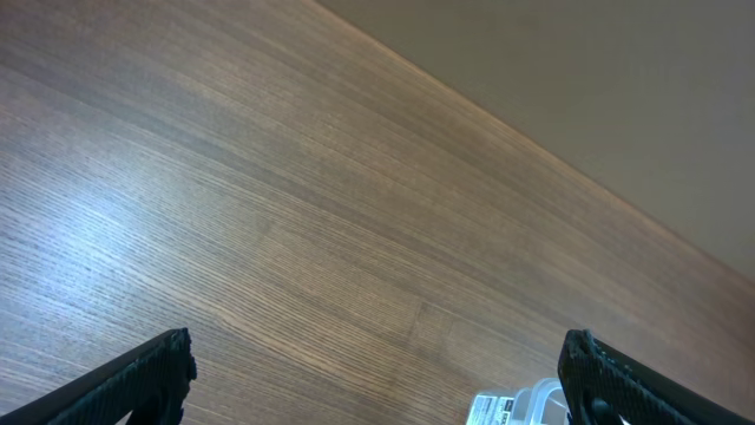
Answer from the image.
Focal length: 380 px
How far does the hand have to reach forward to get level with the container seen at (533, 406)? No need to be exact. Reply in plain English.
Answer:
Moving straight along its axis, the tool tip reaches the level of the container seen at (533, 406) after 5 inches.
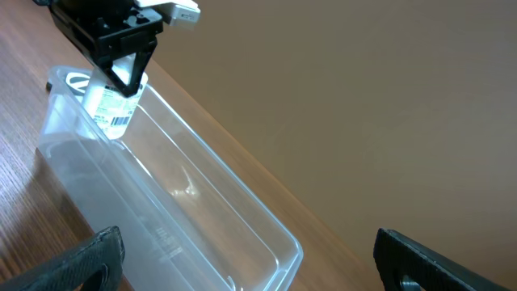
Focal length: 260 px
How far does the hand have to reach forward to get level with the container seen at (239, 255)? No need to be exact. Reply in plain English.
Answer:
Moving straight along its axis, the tool tip reaches the level of the container seen at (239, 255) after 8 inches.
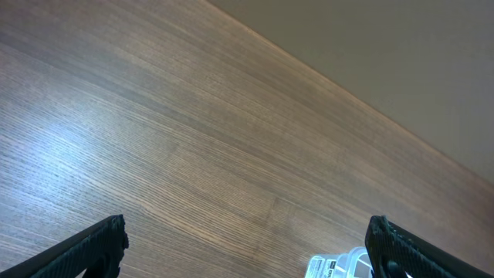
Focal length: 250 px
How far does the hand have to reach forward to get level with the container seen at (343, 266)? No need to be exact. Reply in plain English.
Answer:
Moving straight along its axis, the tool tip reaches the level of the container seen at (343, 266) after 5 inches.
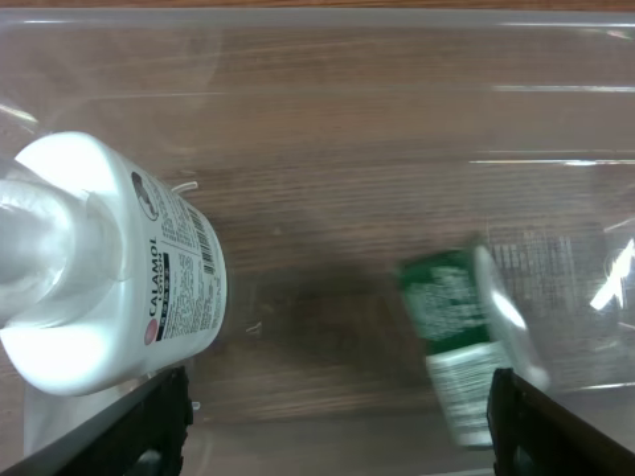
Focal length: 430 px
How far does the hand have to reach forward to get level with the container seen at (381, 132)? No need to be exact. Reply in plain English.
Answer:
Moving straight along its axis, the tool tip reaches the level of the container seen at (381, 132) after 6 inches.
